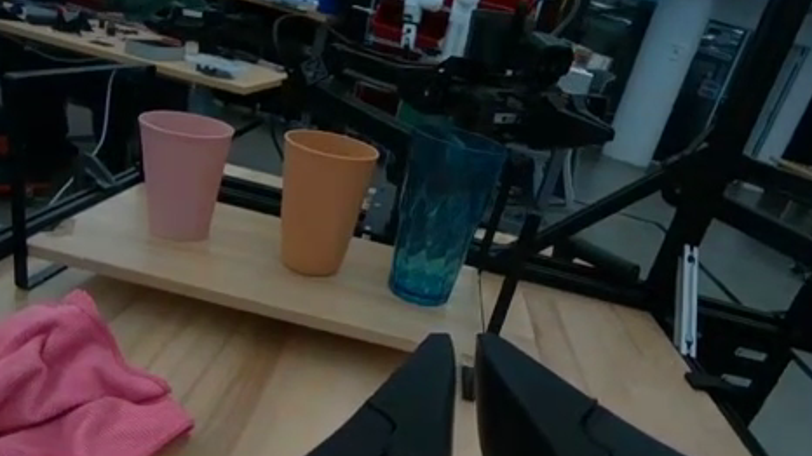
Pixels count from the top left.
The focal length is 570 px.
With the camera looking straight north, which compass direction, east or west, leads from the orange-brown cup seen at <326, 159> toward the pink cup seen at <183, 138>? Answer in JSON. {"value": "west"}
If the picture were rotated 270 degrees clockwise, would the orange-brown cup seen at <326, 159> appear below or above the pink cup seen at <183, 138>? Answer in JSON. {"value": "above"}
